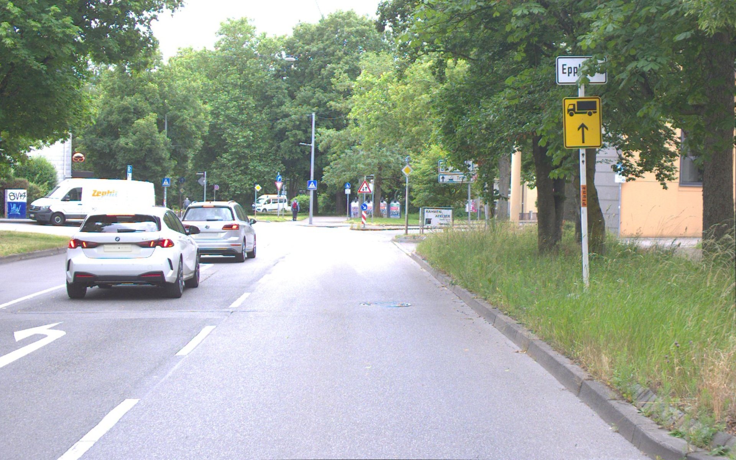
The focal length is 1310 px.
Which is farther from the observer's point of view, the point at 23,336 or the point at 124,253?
the point at 124,253

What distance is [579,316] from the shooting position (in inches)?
473

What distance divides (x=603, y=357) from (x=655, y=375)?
1.34 m

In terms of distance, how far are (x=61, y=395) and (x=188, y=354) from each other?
277 centimetres

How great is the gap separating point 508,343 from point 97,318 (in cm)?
595

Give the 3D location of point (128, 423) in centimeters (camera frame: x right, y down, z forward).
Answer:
(-167, 138, 924)

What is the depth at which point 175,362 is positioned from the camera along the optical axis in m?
12.7

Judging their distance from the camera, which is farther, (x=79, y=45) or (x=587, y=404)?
(x=79, y=45)

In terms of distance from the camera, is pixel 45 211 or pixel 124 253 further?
pixel 45 211

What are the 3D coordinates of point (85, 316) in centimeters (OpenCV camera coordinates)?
(-382, 123, 1791)

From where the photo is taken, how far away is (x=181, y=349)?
13768 millimetres

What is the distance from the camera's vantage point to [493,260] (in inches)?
911

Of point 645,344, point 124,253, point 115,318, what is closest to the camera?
point 645,344

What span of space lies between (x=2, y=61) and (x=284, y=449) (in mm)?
34705

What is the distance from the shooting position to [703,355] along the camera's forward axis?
8886 mm

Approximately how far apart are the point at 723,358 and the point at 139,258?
41.6ft

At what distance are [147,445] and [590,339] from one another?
4.61 meters

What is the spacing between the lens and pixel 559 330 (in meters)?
13.2

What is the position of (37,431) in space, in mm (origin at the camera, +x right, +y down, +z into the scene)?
(-2193, 1370, 8776)

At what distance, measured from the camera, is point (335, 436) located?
877 cm

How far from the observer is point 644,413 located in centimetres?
906

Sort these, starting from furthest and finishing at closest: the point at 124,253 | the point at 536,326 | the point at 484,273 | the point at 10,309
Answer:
the point at 484,273, the point at 124,253, the point at 10,309, the point at 536,326

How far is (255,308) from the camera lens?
18841 millimetres
